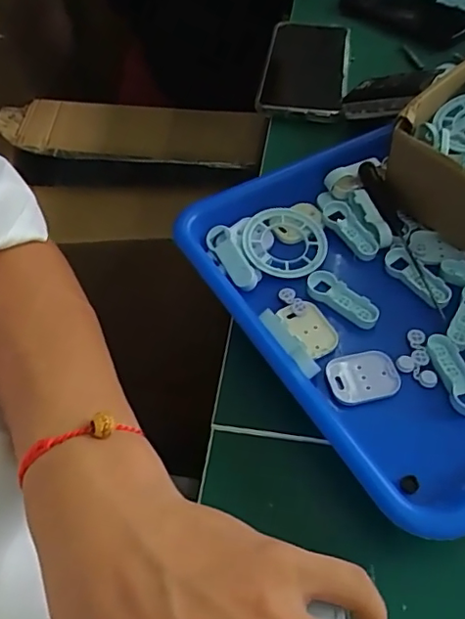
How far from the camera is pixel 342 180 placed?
39.2cm

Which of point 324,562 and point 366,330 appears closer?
point 324,562

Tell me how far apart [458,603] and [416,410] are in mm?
93

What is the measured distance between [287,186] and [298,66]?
0.326 m

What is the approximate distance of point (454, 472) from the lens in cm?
27.3

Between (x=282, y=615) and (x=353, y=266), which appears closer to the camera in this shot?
(x=282, y=615)

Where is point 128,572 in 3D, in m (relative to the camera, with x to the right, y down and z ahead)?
(-0.034, 0.085, 0.179)

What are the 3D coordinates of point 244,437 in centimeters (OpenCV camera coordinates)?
(0.7, 7.0, 30.0)

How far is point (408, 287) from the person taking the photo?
1.141 ft

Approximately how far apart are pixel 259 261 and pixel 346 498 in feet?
0.508

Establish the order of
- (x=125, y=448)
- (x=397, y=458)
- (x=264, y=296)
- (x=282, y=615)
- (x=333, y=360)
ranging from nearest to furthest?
(x=282, y=615), (x=125, y=448), (x=397, y=458), (x=333, y=360), (x=264, y=296)

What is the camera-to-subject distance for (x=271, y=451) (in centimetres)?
30.0

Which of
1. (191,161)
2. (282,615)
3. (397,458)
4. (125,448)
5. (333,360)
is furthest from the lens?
(191,161)

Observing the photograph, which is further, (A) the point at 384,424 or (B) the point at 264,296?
(B) the point at 264,296

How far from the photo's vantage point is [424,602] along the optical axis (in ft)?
0.817

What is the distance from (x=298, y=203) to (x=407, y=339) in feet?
0.424

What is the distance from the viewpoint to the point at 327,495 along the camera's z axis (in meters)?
0.294

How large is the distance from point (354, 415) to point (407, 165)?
166 mm

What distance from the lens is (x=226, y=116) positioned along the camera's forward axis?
0.816 meters

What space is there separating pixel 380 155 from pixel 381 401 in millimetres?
192

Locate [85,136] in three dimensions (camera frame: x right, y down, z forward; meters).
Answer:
(-0.214, -0.253, 0.793)

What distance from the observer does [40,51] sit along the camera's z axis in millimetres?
1251

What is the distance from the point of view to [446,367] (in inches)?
12.17
